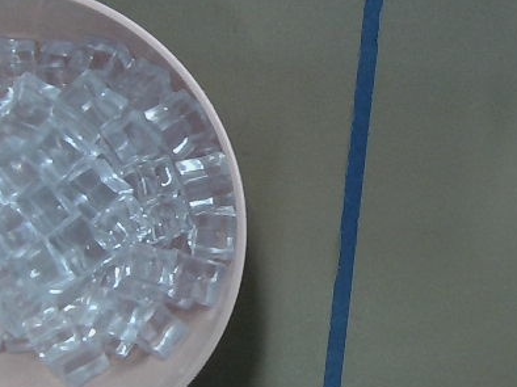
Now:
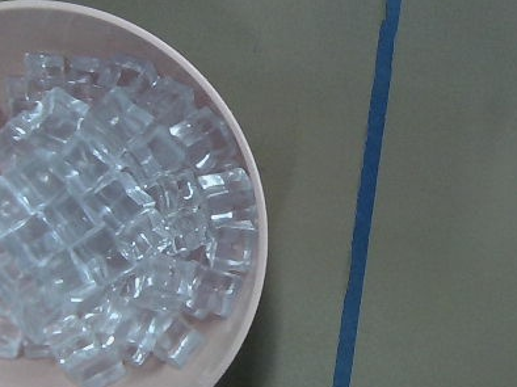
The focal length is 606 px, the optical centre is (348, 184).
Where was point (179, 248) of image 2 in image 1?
[158, 236]
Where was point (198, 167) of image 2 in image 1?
[176, 152]
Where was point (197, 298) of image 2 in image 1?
[179, 287]
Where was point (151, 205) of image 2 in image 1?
[128, 192]
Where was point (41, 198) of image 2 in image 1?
[14, 188]
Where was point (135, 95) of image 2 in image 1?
[109, 78]
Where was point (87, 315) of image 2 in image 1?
[67, 307]
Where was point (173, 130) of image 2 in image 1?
[149, 114]
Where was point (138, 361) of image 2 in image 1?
[122, 353]
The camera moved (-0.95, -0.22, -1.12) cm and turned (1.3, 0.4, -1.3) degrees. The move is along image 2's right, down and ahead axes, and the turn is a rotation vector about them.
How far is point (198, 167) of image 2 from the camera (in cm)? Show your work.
Same point in image 1: (176, 152)
Lens distortion: small
Corrected for the turn = (176, 152) rotated by (-1.3, -0.4, 1.3) degrees = (172, 162)
Shift in x = 172 − 198 = -26 px
Pixels from centre = 172 − 348 = -176 px
Depth = (focal length × move right − pixels from centre × move ahead) ÷ shift = (606 × (-0.95) − (-176) × (-1.12)) ÷ (-26) = (-575.7 − 197.12) ÷ (-26) = -772.82 ÷ (-26) = 29.7 cm
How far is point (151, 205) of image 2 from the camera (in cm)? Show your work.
Same point in image 1: (128, 192)
Lens distortion: small
Corrected for the turn = (128, 192) rotated by (-1.3, -0.4, 1.3) degrees = (123, 201)
Shift in x = 123 − 151 = -28 px
Pixels from centre = 123 − 348 = -225 px
Depth = (focal length × move right − pixels from centre × move ahead) ÷ shift = (606 × (-0.95) − (-225) × (-1.12)) ÷ (-28) = (-575.7 − 252) ÷ (-28) = -827.7 ÷ (-28) = 29.6 cm
